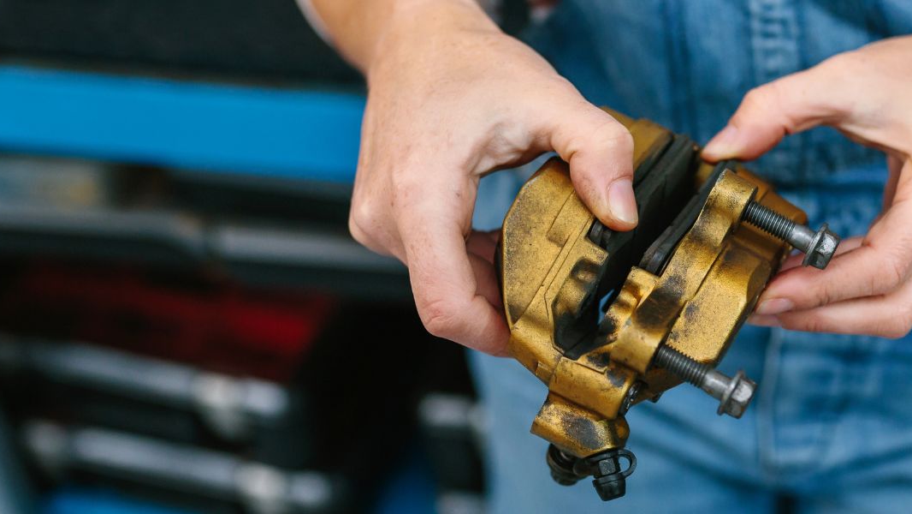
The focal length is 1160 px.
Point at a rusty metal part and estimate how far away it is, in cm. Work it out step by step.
Position in the image: (636, 294)
Edges: (540, 436), (726, 162)
Size in pixels = √((726 − 540)² + (436 − 162)²) = 331 px
Actual size ≈ 11.3 cm
Distance from the camera = focal length × actual size ÷ size in pixels = 1160 × 11.3 ÷ 331 = 39.6 cm
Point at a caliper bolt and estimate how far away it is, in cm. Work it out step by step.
Position in the image: (708, 380)
Edges: (656, 353), (749, 402)
Size in pixels = √((749 − 656)² + (402 − 353)²) = 105 px
Actual size ≈ 3.4 cm
Distance from the camera = focal length × actual size ÷ size in pixels = 1160 × 3.4 ÷ 105 = 37.6 cm
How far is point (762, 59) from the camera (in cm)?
47.6
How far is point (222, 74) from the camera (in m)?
0.63
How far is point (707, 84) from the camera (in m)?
0.49
